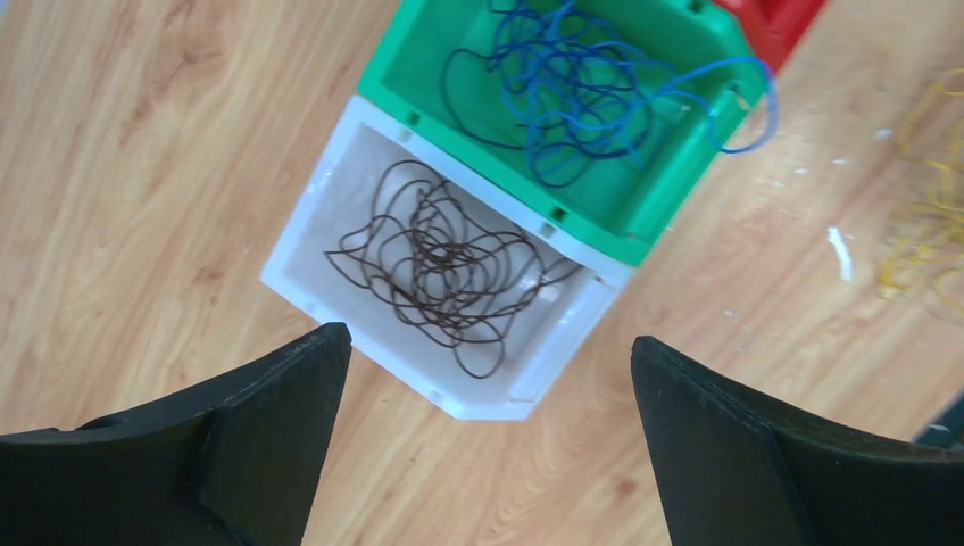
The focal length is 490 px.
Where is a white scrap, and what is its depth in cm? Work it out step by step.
Location: (834, 238)
Endpoints: (832, 226), (850, 280)
Apparent span = sqrt((850 - 832)**2 + (280 - 226)**2) = 57 px
Real span ~ 3.6 cm
Depth = focal length * real span / apparent span = 490 * 3.6 / 57 = 30.9 cm
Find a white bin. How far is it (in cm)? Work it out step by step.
Location: (373, 141)
Endpoints: (304, 192), (569, 359)
Apparent span = sqrt((569 - 304)**2 + (359 - 192)**2) = 313 px
Real span ~ 18.3 cm
Depth = focal length * real span / apparent span = 490 * 18.3 / 313 = 28.6 cm
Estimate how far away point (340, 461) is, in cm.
38.9
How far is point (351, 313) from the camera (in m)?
0.287
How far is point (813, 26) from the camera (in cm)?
28.0
